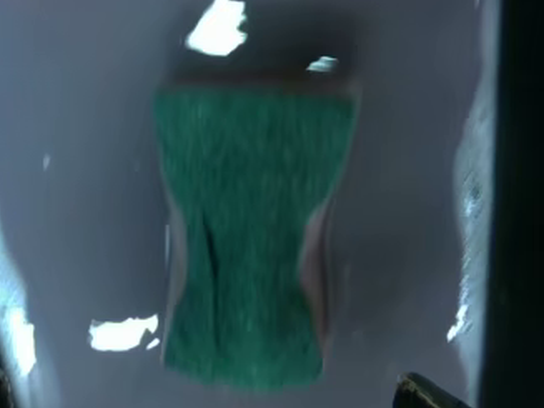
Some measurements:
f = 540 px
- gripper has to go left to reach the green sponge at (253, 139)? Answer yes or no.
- no
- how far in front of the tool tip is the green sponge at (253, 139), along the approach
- about 2.4in
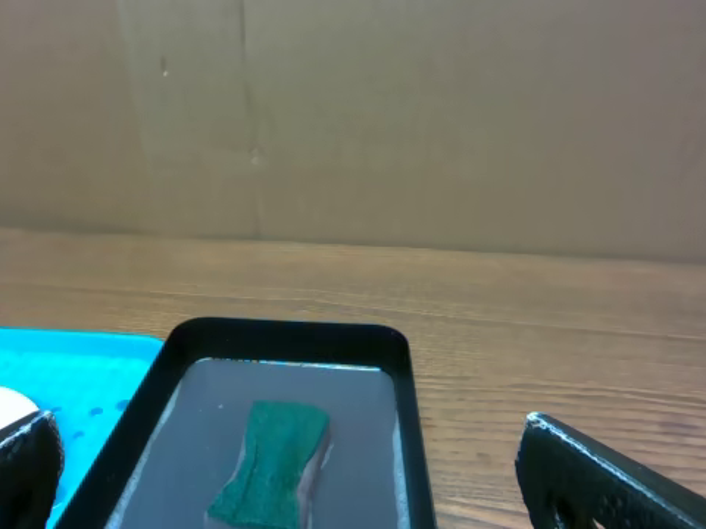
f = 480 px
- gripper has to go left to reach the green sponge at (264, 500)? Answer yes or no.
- yes
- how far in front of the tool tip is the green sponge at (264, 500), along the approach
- about 4.4in
